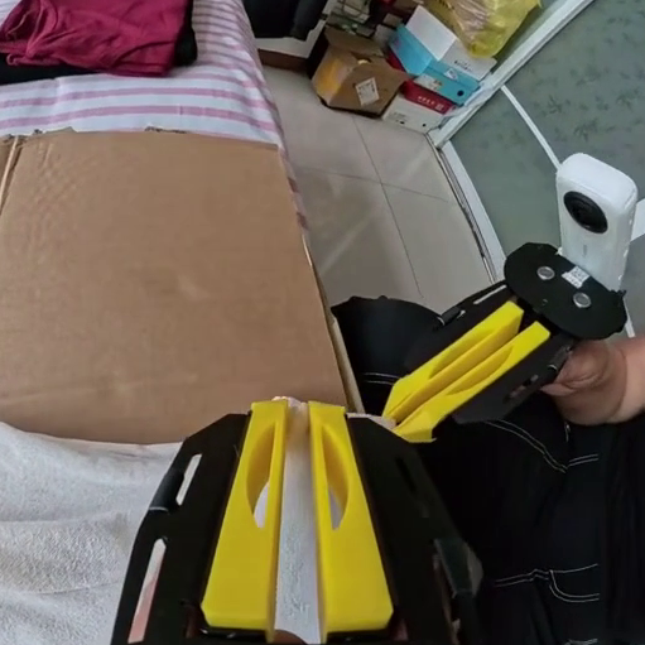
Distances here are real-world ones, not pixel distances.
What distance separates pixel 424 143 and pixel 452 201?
54.7 cm

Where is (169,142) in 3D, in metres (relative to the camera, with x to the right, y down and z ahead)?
(-0.171, -0.221, 0.377)

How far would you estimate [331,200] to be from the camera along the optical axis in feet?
5.40

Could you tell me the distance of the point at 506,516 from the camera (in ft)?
1.63

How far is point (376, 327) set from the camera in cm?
40.5

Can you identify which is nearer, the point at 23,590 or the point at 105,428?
the point at 23,590

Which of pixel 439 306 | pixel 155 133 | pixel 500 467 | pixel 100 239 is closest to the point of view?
pixel 100 239

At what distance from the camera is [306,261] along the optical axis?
384mm

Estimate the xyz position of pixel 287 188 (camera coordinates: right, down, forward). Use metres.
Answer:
(-0.040, -0.162, 0.421)

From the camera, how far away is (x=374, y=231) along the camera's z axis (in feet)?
5.49

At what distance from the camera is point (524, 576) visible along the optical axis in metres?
0.48

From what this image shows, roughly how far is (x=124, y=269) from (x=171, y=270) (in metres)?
0.04

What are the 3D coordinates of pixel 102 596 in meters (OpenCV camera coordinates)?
(-0.143, 0.170, 0.154)

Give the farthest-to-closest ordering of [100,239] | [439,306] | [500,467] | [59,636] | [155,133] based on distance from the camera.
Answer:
[439,306] > [500,467] > [155,133] > [100,239] > [59,636]

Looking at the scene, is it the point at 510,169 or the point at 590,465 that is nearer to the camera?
the point at 590,465

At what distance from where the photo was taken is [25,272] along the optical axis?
0.816 feet

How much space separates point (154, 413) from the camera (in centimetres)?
25.2

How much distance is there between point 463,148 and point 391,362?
2361 millimetres

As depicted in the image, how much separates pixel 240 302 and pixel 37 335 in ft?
0.60

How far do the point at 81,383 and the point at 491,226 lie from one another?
2227 mm

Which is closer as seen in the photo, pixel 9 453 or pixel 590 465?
pixel 9 453

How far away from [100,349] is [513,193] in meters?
2.23

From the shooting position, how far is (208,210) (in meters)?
0.36
